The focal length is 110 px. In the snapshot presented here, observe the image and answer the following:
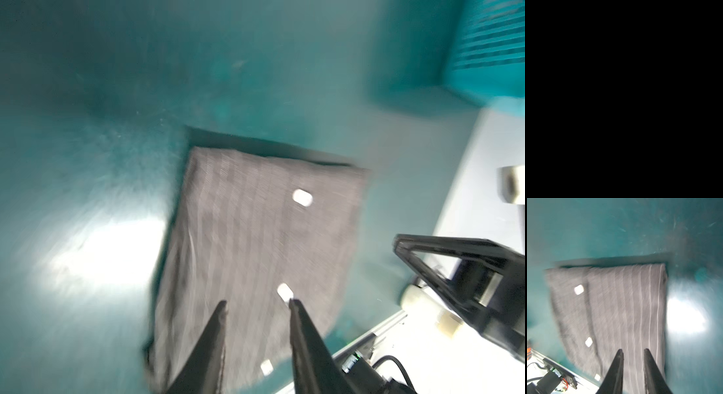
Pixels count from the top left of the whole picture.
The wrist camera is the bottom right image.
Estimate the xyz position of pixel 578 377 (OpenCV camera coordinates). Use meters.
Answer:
(-0.167, 0.274, 0.410)

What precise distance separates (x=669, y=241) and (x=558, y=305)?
0.223m

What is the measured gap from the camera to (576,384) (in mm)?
439

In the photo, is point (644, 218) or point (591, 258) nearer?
point (644, 218)

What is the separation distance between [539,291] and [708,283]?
14.68 inches

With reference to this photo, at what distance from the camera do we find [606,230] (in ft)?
0.485

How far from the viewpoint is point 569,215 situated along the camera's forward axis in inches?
6.61

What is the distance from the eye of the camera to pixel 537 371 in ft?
2.047

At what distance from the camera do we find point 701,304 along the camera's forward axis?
12.4cm

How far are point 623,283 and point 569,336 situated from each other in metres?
0.182

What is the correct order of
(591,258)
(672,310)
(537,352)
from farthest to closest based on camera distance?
(537,352) → (591,258) → (672,310)

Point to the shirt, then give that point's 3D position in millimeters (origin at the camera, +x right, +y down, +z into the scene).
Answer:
(615,308), at (-13, 16, 156)

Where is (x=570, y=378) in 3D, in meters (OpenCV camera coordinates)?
(-0.206, 0.291, 0.431)

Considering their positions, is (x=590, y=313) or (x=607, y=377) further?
(x=590, y=313)

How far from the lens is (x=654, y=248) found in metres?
0.127

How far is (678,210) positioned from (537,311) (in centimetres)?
44.3

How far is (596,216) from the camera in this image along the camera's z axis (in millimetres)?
147

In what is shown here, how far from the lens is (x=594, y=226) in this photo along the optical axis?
154mm
